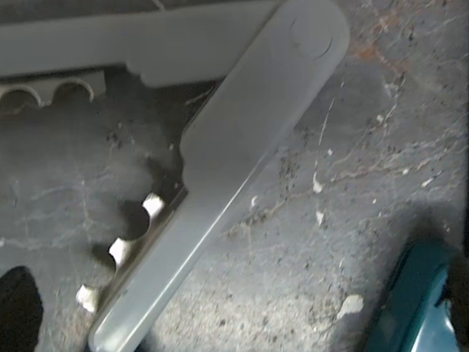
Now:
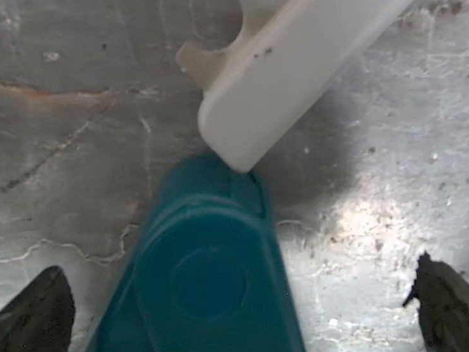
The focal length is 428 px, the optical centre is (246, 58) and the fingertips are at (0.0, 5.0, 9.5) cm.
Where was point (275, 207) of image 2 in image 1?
out of view
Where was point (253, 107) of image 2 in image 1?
[122, 327]
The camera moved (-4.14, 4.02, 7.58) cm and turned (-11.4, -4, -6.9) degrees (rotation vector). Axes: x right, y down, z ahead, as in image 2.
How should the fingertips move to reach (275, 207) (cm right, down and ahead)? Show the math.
In image 1: out of view, so can't triangulate
Estimated depth ≈ 11.8 cm
Right of the camera ≈ 0.8 cm
Down from the camera ≈ 3.9 cm
From the fingertips = (right, down, depth) - fingertips = (0.8, 3.9, 11.8) - (0.0, 5.0, 9.5) = (0.8, -1.1, 2.3) cm
Between the fingers? no
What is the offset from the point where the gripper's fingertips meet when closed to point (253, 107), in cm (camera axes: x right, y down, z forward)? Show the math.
In image 1: (122, 327)
Lens distortion: small
With the camera's turn undone = (122, 327) rotated by (11.4, 4, 6.9) degrees = (140, 204)
Shift in x = 140 - 253 = -113 px
Pixels from centre = 140 - 246 = -106 px
Depth = (focal length · move right - pixels from centre · move ahead) / shift = (428 · (-4.14) - (-106) · 7.58) / (-113) = (-1771.92 - (-803.48)) / (-113) = -968.44 / (-113) = 8.6 cm
Right of the camera = (x - centre x) · depth / focal length = (253 - 246) · 8.6 / 428 = 0.1 cm
Down from the camera = (y - centre y) · depth / focal length = (107 - 58) · 8.6 / 428 = 1.0 cm
From the fingertips = (right, down, depth) - fingertips = (0.1, 1.0, 8.6) - (0.0, 5.0, 9.5) = (0.1, -4.0, -0.9) cm
Between the fingers? no
